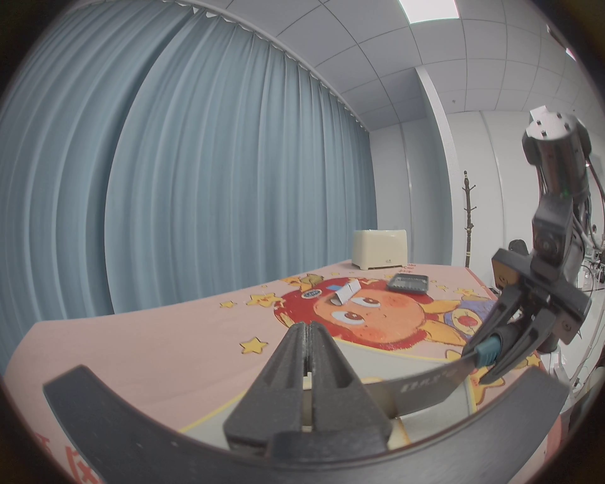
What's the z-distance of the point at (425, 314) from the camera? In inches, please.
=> Maybe 9.4 in.
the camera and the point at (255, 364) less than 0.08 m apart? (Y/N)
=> N
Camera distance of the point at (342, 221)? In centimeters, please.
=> Roughly 178.3 cm from the viewpoint.
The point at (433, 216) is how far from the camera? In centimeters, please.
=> The camera is 202.1 cm from the point at (433, 216).
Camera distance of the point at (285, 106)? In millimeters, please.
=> 1122 mm.
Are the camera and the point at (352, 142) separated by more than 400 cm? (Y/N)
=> N
